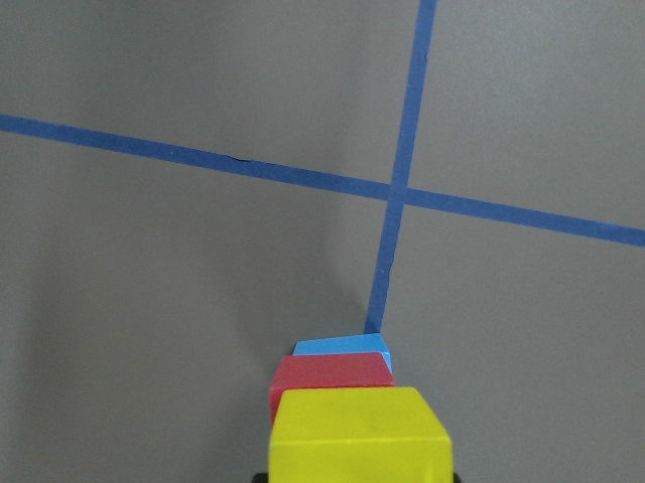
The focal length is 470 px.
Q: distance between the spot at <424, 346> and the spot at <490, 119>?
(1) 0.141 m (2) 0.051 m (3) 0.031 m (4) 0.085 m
(1) 0.141 m
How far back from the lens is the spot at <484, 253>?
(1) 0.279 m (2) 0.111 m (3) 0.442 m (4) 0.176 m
(1) 0.279 m
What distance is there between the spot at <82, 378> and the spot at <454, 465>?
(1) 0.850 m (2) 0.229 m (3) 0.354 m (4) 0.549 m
(2) 0.229 m
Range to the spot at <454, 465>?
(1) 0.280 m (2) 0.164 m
(1) 0.280 m
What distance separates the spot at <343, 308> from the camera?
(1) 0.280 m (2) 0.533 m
(1) 0.280 m
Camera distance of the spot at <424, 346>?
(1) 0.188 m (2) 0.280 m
(2) 0.280 m
